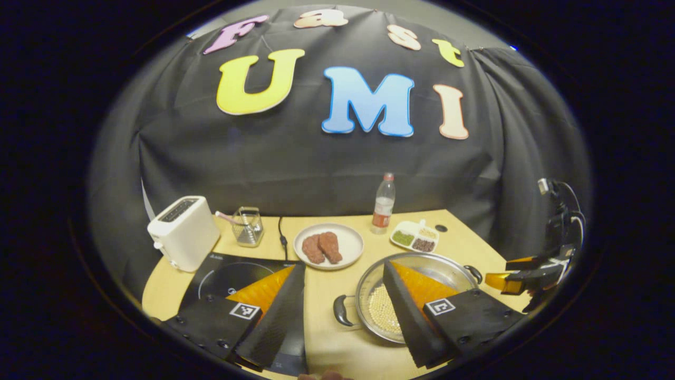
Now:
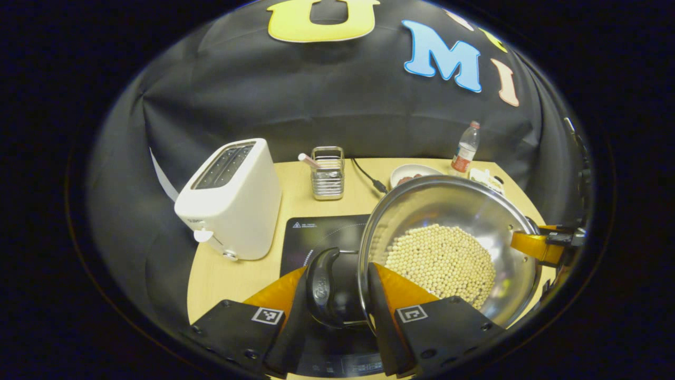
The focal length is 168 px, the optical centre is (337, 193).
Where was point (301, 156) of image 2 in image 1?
[216, 214]
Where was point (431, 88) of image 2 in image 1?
[352, 144]
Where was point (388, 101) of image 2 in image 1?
[306, 166]
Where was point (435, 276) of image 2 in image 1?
hidden
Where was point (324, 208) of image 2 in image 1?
[241, 251]
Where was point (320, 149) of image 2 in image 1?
[244, 209]
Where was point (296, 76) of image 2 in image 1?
[235, 148]
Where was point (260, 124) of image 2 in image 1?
[212, 183]
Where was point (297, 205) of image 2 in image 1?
[225, 247]
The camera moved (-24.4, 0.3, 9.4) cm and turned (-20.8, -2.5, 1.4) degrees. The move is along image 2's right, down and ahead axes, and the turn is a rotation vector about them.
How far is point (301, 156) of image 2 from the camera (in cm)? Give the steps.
Match in image 1: (216, 214)
Lens distortion: too large to triangulate
Depth ≈ 28.9 cm
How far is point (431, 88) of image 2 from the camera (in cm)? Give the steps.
Match in image 1: (352, 144)
Lens distortion: too large to triangulate
Depth ≈ 37.6 cm
